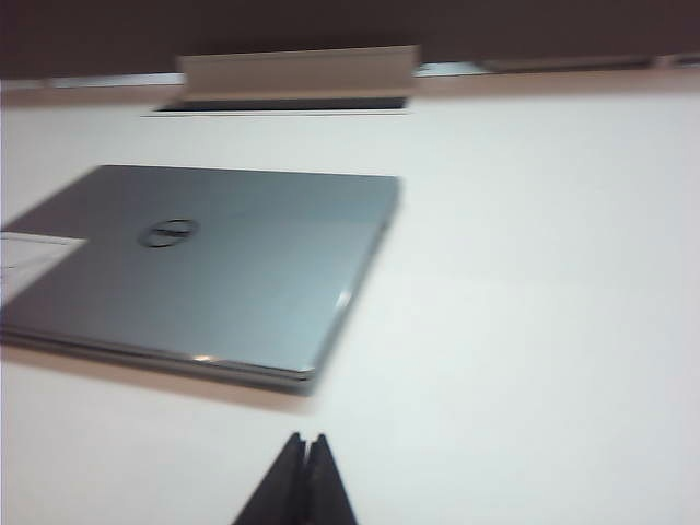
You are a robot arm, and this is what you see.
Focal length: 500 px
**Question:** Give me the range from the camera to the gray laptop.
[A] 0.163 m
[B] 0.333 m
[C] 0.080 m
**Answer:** [B] 0.333 m

